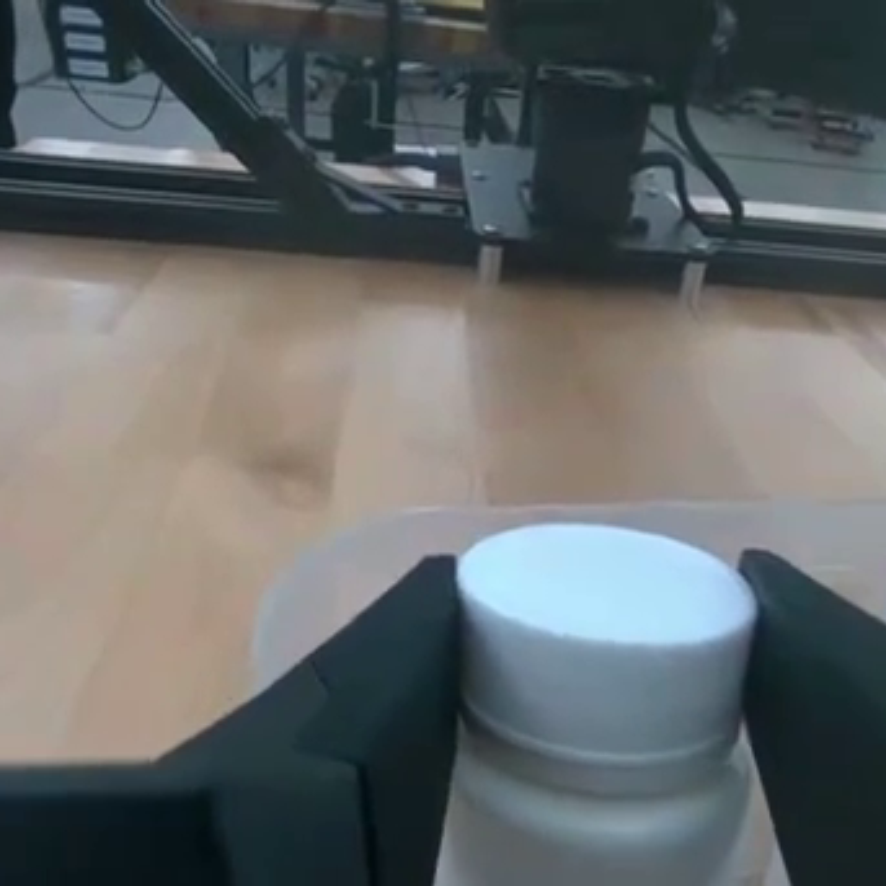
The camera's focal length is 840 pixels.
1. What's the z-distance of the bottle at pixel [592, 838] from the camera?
88 millimeters
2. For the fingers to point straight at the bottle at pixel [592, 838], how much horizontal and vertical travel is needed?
Left 3 millimeters and down 12 millimeters
